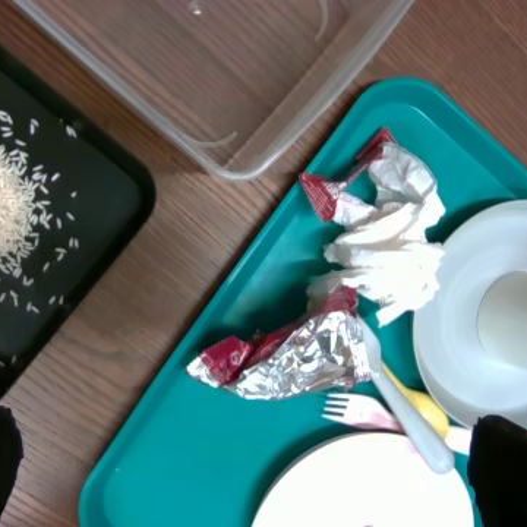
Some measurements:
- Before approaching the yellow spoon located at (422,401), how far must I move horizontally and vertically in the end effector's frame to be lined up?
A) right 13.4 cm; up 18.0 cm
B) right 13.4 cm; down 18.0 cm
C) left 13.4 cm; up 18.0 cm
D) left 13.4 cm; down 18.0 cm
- B) right 13.4 cm; down 18.0 cm
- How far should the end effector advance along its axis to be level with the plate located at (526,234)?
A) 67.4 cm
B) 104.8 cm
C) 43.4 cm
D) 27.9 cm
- D) 27.9 cm
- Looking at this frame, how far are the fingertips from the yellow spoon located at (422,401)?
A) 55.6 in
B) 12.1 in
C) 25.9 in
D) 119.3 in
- B) 12.1 in
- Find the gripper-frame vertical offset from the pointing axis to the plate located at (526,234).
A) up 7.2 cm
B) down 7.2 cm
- B) down 7.2 cm
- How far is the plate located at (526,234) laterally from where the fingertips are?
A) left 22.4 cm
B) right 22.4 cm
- B) right 22.4 cm
